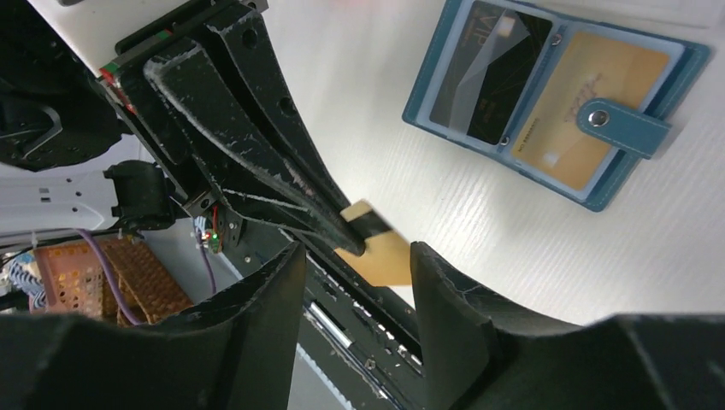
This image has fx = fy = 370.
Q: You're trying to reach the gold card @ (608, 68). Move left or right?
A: right
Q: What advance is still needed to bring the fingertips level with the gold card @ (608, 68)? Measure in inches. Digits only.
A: 4.7
